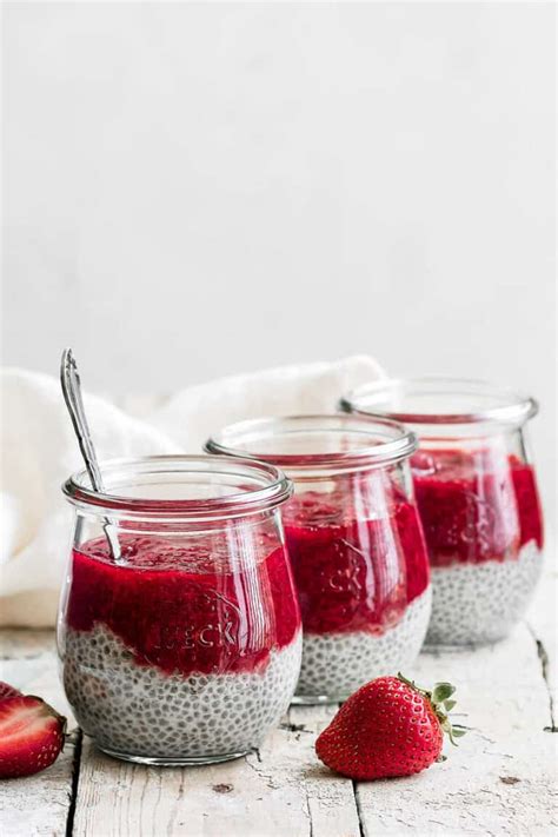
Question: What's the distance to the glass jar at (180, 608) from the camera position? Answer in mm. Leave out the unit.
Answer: 575

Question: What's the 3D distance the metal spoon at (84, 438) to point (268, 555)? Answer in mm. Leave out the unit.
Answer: 66

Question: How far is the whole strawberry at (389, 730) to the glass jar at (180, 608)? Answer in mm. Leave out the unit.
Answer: 69

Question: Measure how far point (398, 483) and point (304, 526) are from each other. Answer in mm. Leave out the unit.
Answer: 41

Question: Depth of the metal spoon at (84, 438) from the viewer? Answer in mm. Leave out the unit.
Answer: 606

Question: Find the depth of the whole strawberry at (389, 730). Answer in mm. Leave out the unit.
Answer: 576

